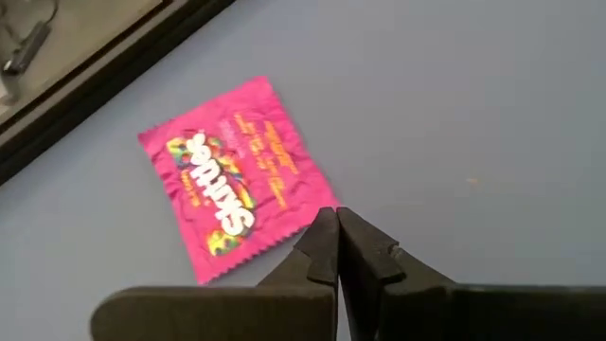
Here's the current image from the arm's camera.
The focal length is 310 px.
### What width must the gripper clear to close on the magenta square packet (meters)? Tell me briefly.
roughly 0.071 m

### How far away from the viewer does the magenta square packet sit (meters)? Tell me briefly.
Its depth is about 0.147 m.

